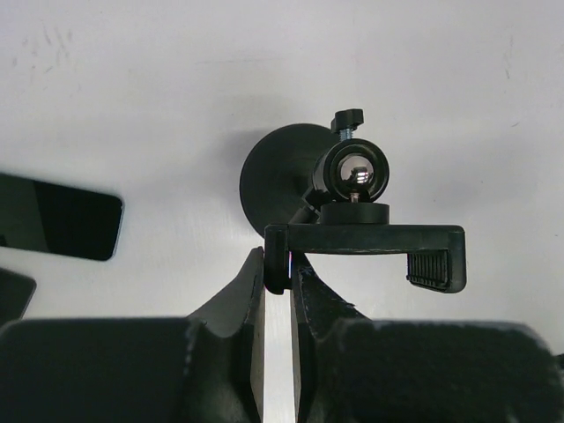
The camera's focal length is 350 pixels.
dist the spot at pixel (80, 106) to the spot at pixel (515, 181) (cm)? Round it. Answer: 54 cm
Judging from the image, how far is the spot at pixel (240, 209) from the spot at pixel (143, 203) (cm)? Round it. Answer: 10 cm
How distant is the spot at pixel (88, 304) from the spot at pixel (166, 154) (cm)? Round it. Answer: 18 cm
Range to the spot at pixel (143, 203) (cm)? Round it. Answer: 36 cm
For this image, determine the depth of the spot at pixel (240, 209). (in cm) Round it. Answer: 39 cm
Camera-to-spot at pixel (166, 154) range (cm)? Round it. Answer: 36 cm
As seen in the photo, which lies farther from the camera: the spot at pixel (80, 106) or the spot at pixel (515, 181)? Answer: The spot at pixel (515, 181)
